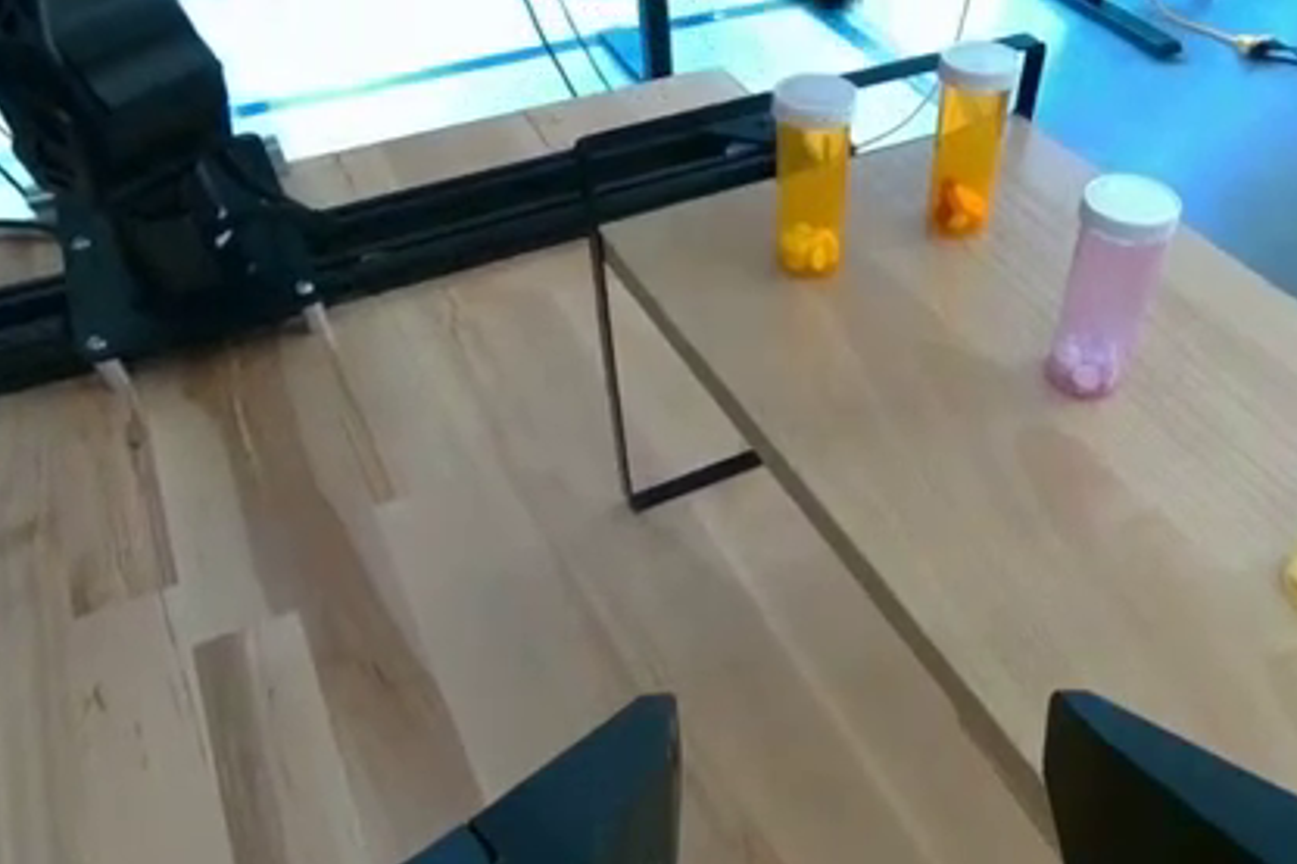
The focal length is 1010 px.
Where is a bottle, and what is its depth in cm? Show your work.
Position in the image: (1127, 201)
Endpoints: (1083, 397), (1138, 179)
Size in pixels = √((1138 − 1083)² + (397 − 179)²) = 225 px
True size ≈ 6.4 cm
Distance = focal length × true size ÷ size in pixels = 1010 × 6.4 ÷ 225 = 28.7 cm
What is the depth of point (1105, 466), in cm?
29.1
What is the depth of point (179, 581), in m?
0.447
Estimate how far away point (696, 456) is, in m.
0.505
